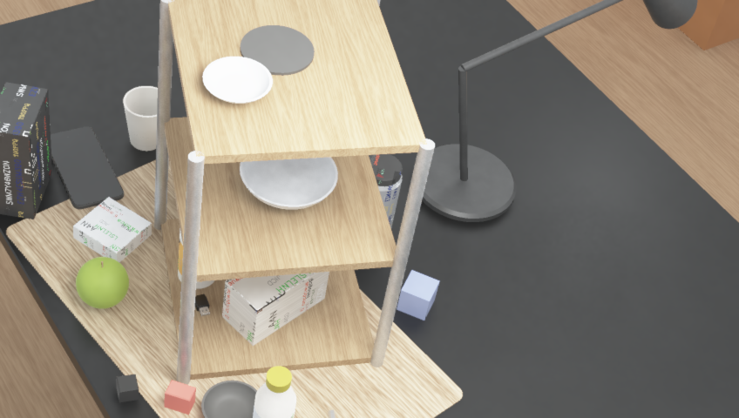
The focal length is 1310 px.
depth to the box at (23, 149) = 1.8 m.
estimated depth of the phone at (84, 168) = 1.9 m.
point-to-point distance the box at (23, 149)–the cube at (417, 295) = 0.6 m.
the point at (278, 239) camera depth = 1.6 m.
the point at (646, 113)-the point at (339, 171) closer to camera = The point at (339, 171).
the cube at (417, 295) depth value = 1.8 m.
